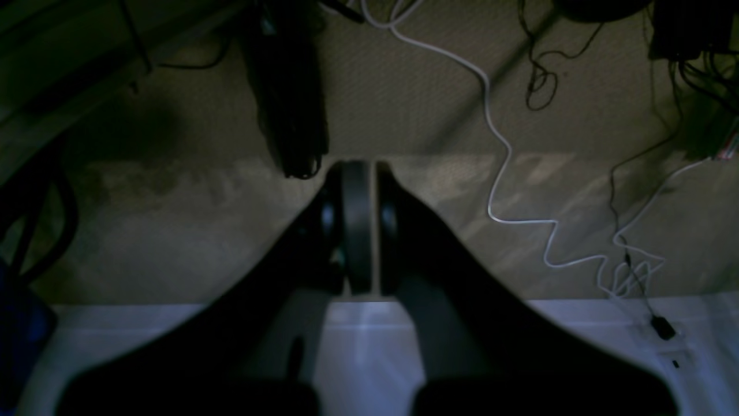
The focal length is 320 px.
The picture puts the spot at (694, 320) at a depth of 70 cm.
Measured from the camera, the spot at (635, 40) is 40 cm away.
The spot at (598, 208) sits 57 cm from the camera.
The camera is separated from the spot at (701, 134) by 49 cm.
